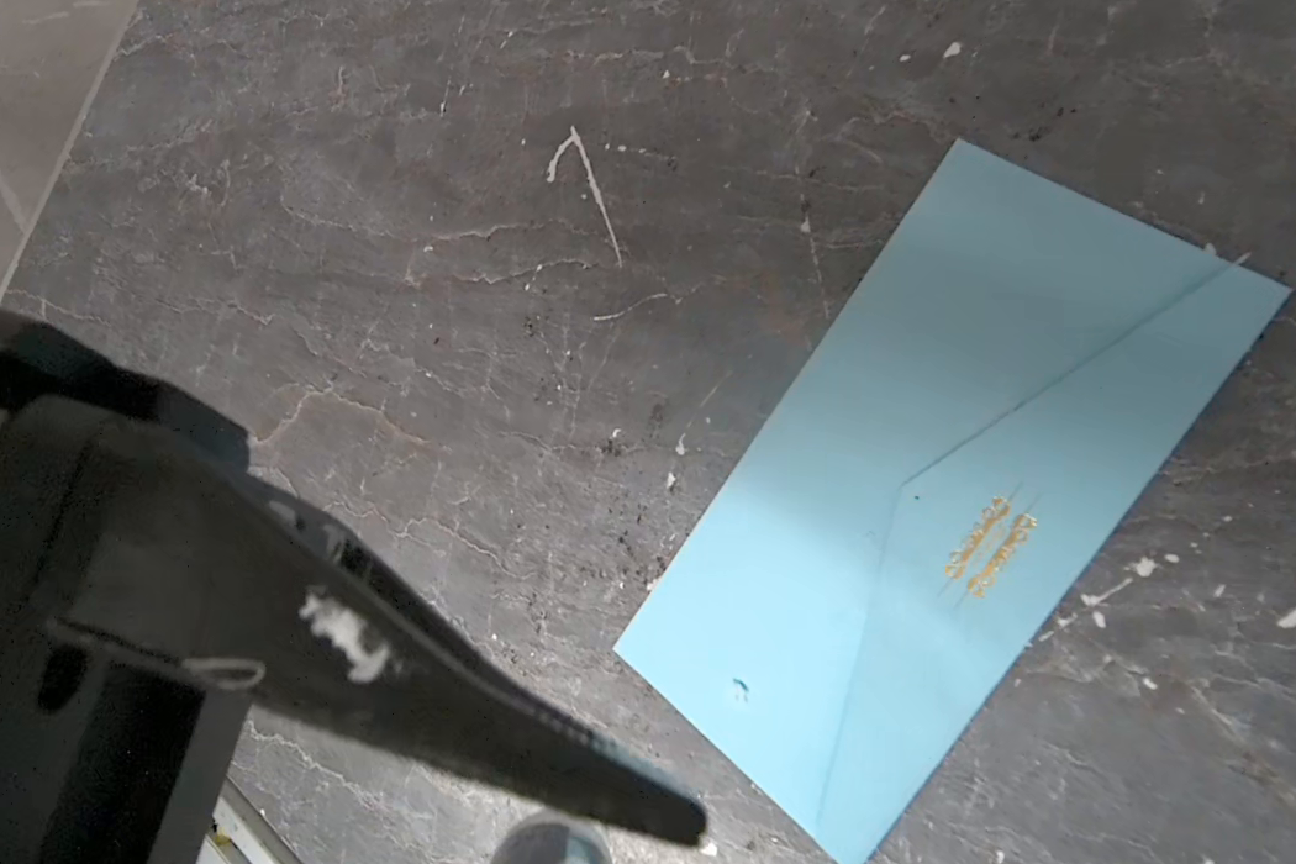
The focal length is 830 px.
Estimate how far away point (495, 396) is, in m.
0.373
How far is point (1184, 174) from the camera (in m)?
0.272
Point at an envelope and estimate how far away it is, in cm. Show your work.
Pixel: (1038, 336)
Edge pixels: (726, 753), (1125, 215)
Size in pixels = √((1125 - 726)² + (753 - 215)²) = 670 px
Physical size ≈ 22.0 cm
Distance from the camera = focal length × physical size / size in pixels = 830 × 22.0 / 670 = 27.3 cm
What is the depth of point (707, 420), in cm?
32.8
